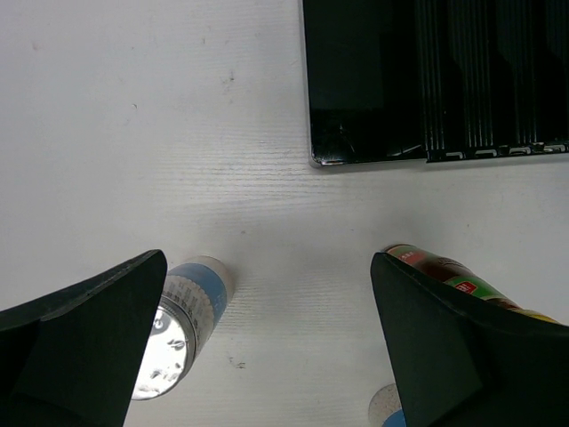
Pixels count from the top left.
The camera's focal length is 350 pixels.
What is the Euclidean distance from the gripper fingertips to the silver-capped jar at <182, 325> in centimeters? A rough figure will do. 8
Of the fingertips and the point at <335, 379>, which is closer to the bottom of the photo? the point at <335, 379>
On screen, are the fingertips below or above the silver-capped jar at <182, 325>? above
